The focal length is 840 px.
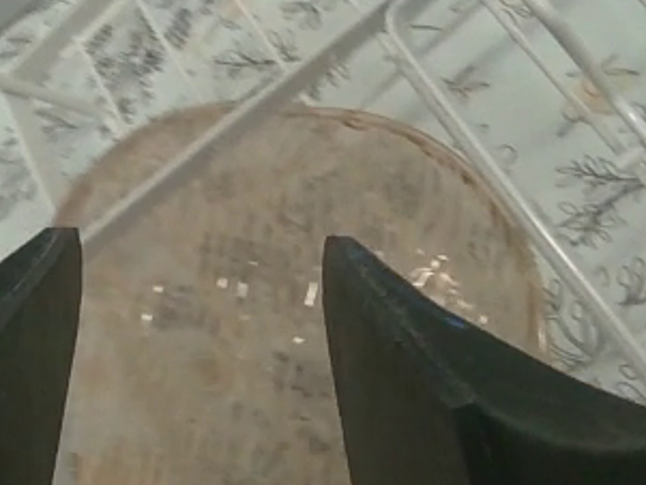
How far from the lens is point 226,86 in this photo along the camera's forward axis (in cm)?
29.2

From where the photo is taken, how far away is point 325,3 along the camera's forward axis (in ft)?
0.915

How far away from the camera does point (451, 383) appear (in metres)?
0.086

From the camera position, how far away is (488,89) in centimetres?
25.4

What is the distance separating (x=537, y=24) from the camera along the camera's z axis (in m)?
0.251

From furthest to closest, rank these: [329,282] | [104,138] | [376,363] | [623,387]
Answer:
1. [104,138]
2. [623,387]
3. [329,282]
4. [376,363]

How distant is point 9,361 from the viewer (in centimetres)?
9.6

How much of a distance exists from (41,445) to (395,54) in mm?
184

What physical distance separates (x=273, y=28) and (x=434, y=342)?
0.208m

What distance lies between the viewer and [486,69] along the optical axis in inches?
10.04

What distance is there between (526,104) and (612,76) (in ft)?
0.078

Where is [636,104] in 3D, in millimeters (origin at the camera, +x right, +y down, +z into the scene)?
(84, -38, 238)

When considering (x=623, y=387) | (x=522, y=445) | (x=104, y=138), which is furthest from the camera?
(x=104, y=138)

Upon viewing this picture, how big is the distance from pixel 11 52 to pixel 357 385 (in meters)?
0.277

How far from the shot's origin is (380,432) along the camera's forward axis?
0.104 m

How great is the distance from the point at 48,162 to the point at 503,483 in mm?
289

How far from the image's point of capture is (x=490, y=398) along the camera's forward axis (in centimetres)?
8.2

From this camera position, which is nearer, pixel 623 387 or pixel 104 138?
pixel 623 387

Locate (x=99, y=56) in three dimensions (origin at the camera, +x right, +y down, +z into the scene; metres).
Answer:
(-0.087, -0.072, 0.317)

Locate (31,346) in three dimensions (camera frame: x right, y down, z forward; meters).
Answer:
(-0.038, 0.014, 0.109)

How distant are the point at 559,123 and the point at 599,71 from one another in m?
0.018

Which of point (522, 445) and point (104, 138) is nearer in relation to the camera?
point (522, 445)
